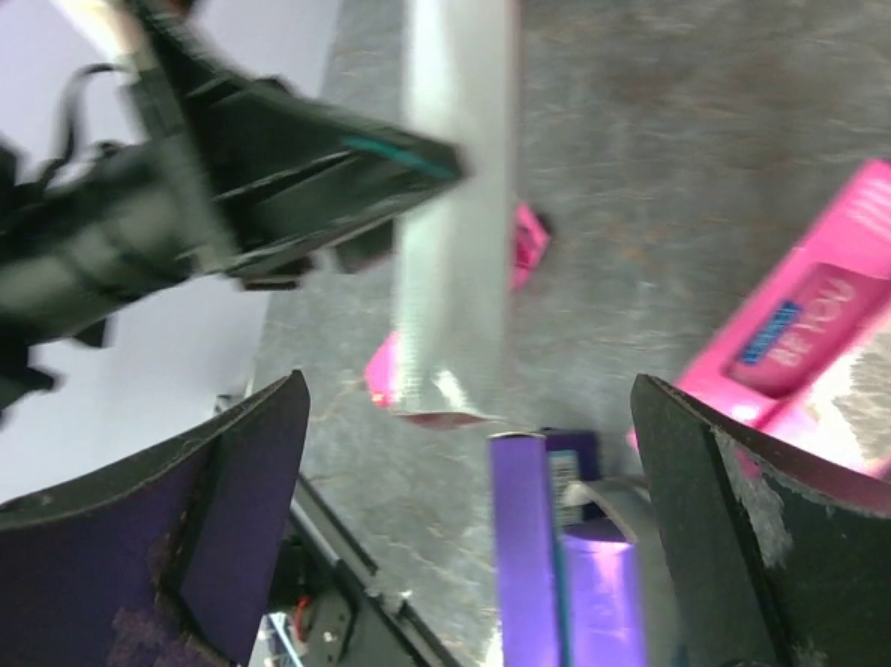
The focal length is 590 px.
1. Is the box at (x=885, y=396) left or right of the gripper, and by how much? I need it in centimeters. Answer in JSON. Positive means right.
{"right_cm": 15.0}
